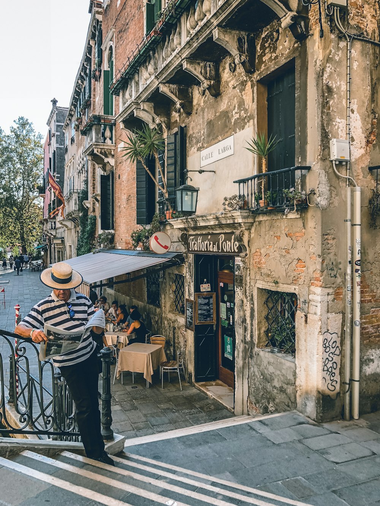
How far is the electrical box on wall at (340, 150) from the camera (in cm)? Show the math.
Edge pixels: (339, 139), (339, 161)
Real size ≈ 28.1 cm
Size in pixels = 161 - 139 = 22 px
Focal length ≈ 400 px
Depth = focal length · real size / size in pixels = 400 · 28.1 / 22 = 510.9 cm
